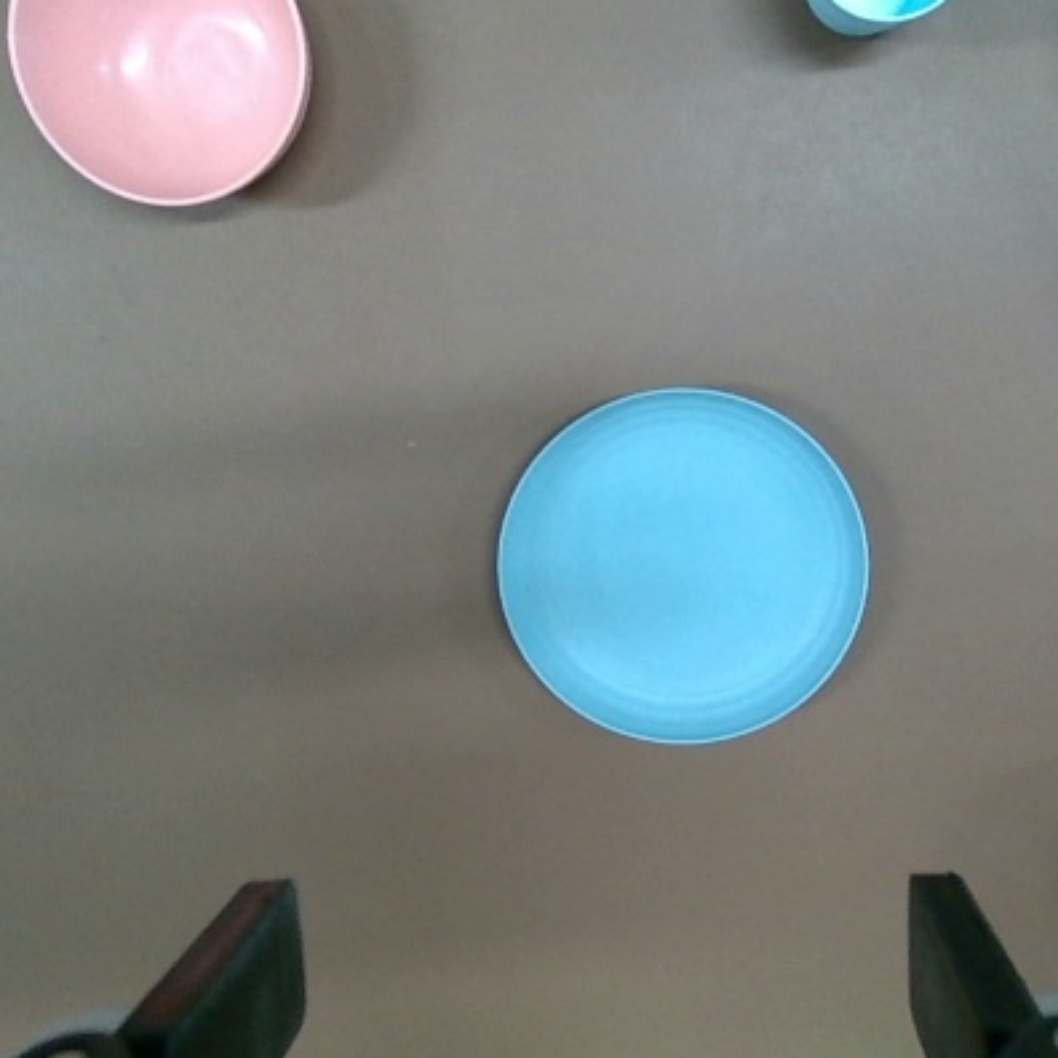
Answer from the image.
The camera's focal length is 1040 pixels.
Q: The blue plate less wide than 30 cm?
A: yes
Q: I want to know how far the blue plate is from the camera. Report lengths in cm. Just the number.
A: 58.2
